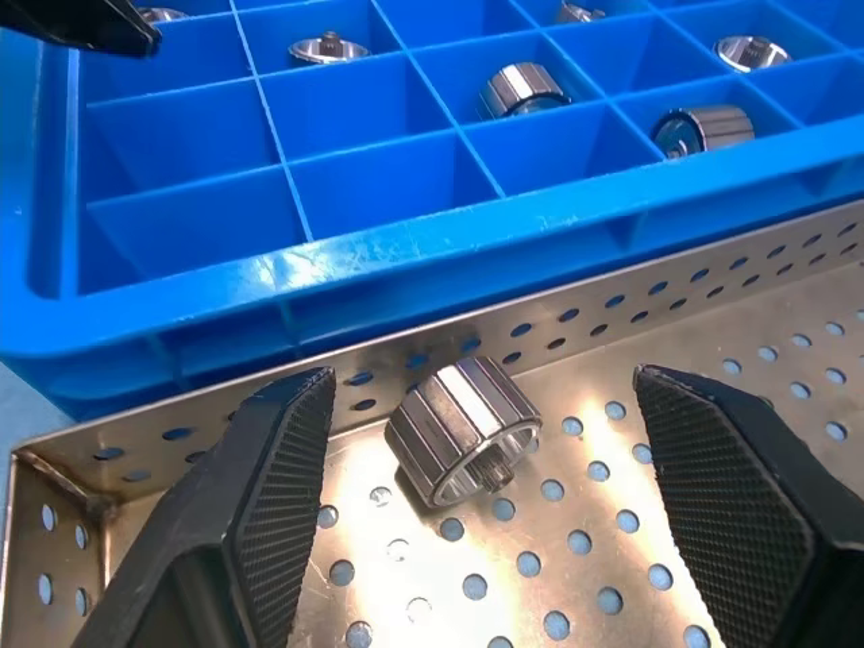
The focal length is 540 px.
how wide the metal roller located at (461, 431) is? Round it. About 4 cm
